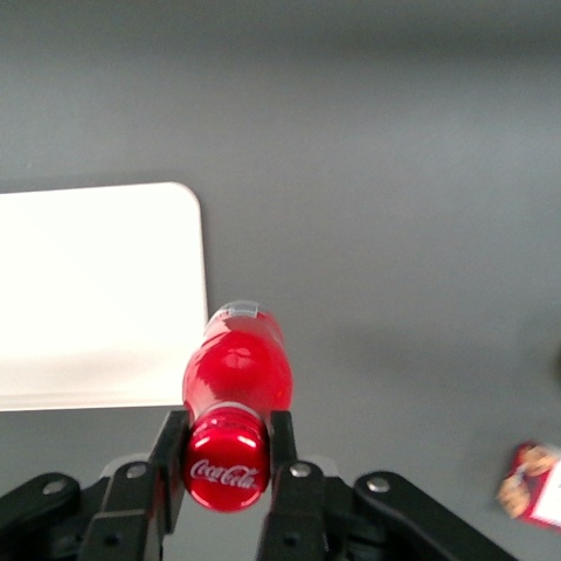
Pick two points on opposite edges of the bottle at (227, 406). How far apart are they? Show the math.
Actual size ~ 4.2 cm
Edge pixels: (186, 406), (289, 406)
Size in the image = 289 - 186 = 103 px
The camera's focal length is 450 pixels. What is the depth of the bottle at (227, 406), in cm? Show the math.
Distance = focal length * actual size / size in the image = 450 * 4.2 / 103 = 18.3 cm
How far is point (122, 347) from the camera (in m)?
0.527
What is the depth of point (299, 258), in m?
0.518
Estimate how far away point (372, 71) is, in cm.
49.4
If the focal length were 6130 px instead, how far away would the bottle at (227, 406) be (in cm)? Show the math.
Distance = focal length * actual size / size in the image = 6130 * 4.2 / 103 = 250.0 cm
